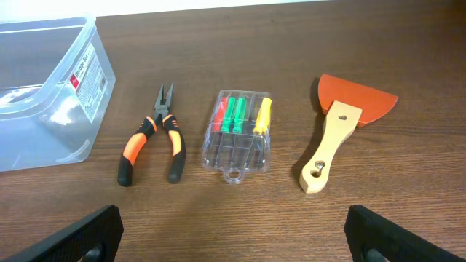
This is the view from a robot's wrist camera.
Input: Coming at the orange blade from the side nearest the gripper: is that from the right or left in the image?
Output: Left
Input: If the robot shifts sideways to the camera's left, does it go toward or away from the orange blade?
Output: Away from
